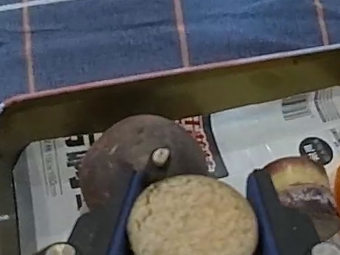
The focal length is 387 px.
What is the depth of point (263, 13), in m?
0.228
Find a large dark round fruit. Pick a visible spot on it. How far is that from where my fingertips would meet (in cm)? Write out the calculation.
Where the fingertips would meet: pixel (192, 183), depth ≈ 13.1 cm
Large dark round fruit: pixel (119, 162), depth ≈ 13.0 cm
Ahead = object depth − fingertip depth = 13.0 − 13.1 = -0.1 cm
Right of the fingertips ≈ -2.5 cm
Down from the fingertips ≈ -0.7 cm
Straight-line distance = √(ahead² + right² + down²) = √((-0.1)² + (-2.5)² + (-0.7)²) = 2.6 cm
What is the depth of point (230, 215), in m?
0.094
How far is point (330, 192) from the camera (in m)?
0.140
